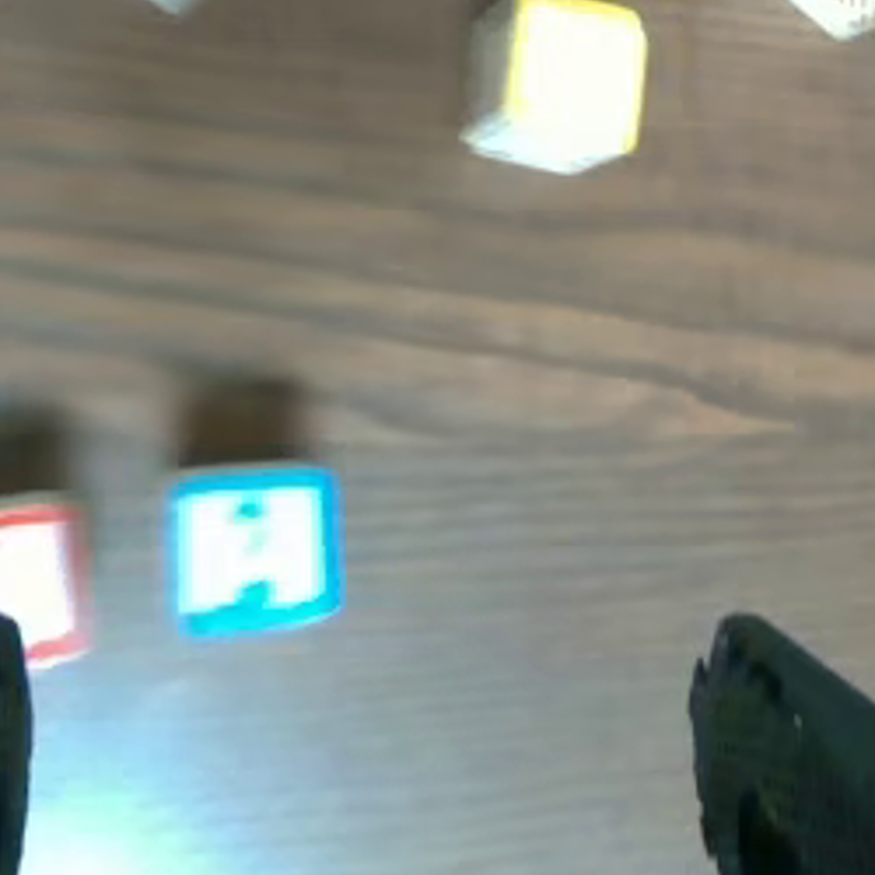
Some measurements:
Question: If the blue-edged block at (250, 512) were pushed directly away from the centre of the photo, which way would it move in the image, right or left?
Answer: left

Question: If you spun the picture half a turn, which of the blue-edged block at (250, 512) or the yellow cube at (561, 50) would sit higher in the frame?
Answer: the blue-edged block

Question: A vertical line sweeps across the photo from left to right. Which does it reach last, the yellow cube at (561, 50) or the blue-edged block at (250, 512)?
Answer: the yellow cube

